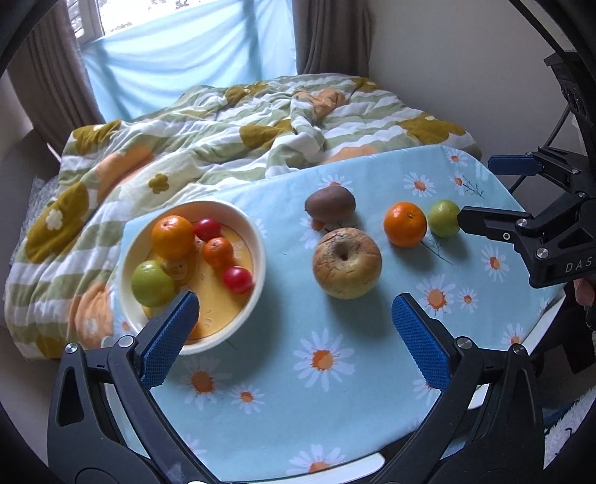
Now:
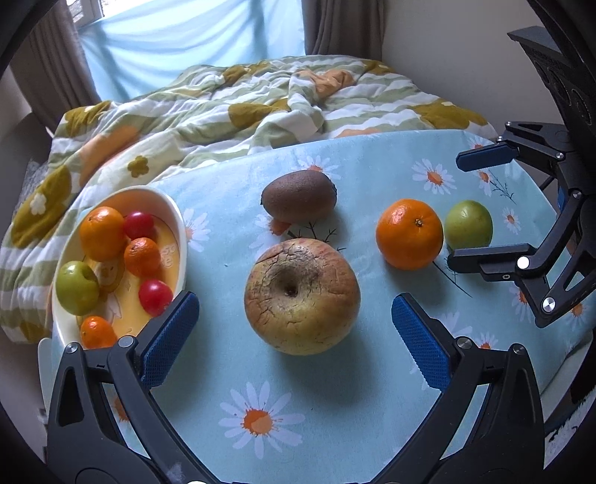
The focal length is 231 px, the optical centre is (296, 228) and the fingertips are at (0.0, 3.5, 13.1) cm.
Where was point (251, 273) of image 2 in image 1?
[318, 250]
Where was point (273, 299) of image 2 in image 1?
[335, 261]
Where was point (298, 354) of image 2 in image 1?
[350, 297]
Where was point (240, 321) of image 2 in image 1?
[302, 288]
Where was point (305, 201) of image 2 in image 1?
[337, 207]
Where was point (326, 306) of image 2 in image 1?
[367, 261]
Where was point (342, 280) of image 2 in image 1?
[373, 247]
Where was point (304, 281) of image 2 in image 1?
[352, 249]
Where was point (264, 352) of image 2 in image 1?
[321, 306]
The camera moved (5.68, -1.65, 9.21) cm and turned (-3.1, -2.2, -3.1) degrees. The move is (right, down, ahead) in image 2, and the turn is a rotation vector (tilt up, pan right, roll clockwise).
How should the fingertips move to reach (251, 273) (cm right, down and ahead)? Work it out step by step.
Same point in image 1: (318, 250)
Lens distortion: small
Without the rotation = (318, 250) rotated by (3.1, 2.2, 3.1) degrees = (326, 239)
Disparity in x = 326 − 251 = 75 px
Pixels from centre = 326 − 296 = 30 px
Depth = (focal length × move right − pixels from centre × move ahead) / disparity = (231 × 5.68 − 30 × 9.21) / 75 = (1312.08 − 276.3) / 75 = 1035.78 / 75 = 13.8 cm
Right of the camera = (x − centre x) × depth / focal length = (251 − 296) × 13.8 / 231 = -2.7 cm
Down from the camera = (y − centre y) × depth / focal length = (273 − 228) × 13.8 / 231 = 2.7 cm
From the fingertips = (right, down, depth) − fingertips = (-2.7, 2.7, 13.8) − (0.0, 3.5, 13.1) = (-2.7, -0.8, 0.7) cm
Between the fingers? maybe
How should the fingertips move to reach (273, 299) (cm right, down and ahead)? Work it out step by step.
Same point in image 1: (335, 261)
Lens distortion: small
Without the rotation = (335, 261) rotated by (3.1, 2.2, 3.1) degrees = (342, 251)
Disparity in x = 342 − 273 = 69 px
Pixels from centre = 342 − 296 = 46 px
Depth = (focal length × move right − pixels from centre × move ahead) / disparity = (231 × 5.68 − 46 × 9.21) / 69 = (1312.08 − 423.66) / 69 = 888.42 / 69 = 12.9 cm
Right of the camera ≈ -1.4 cm
Down from the camera ≈ 4.1 cm
From the fingertips = (right, down, depth) − fingertips = (-1.4, 4.1, 12.9) − (0.0, 3.5, 13.1) = (-1.4, 0.6, -0.2) cm
Between the fingers? yes
